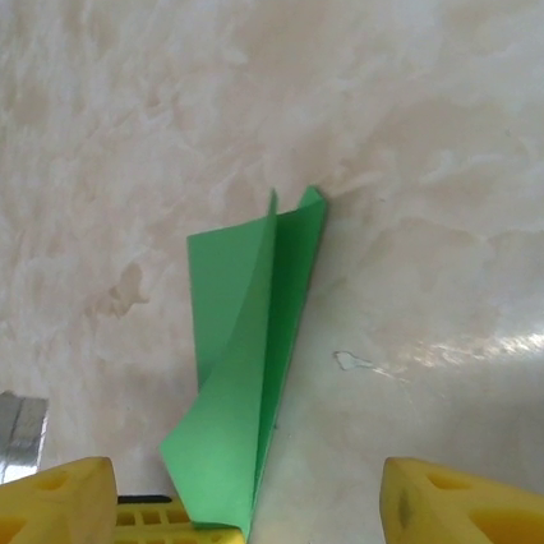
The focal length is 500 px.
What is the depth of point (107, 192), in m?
0.320
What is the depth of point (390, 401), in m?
0.174
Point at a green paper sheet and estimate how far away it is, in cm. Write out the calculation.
Position in the image: (252, 313)
Edges: (188, 512), (259, 218)
Apparent size = sqrt((259 - 188)^2 + (512 - 218)^2) = 302 px
Physical size ≈ 12.9 cm
Depth = focal length * physical size / apparent size = 500 * 12.9 / 302 = 21.4 cm
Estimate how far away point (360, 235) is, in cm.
18.3
